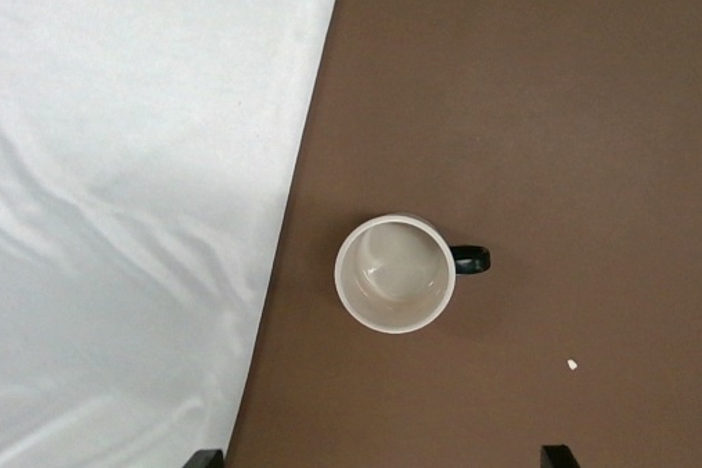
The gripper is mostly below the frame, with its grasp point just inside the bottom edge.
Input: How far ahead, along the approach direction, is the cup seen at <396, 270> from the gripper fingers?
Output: 34.7 centimetres.
